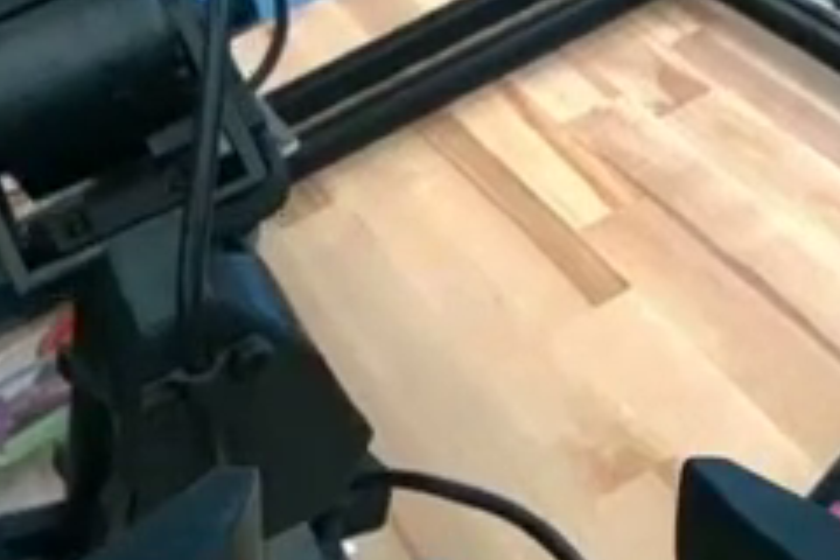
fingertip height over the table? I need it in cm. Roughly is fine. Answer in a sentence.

I'd estimate 33 cm.

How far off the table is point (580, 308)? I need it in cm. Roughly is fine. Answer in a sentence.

It's 0 cm up.

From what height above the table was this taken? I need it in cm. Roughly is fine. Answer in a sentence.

It's 42 cm up.

